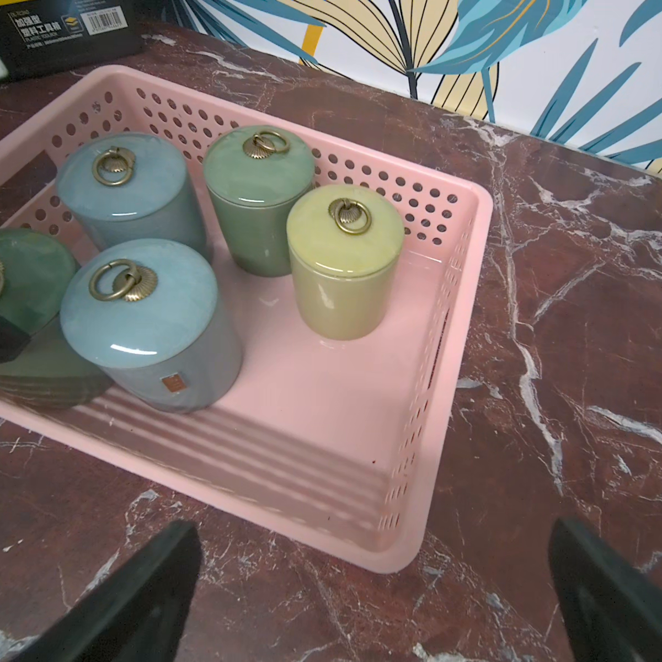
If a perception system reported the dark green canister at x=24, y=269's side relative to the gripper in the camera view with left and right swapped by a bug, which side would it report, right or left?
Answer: right
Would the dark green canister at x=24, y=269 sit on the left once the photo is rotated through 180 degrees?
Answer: no
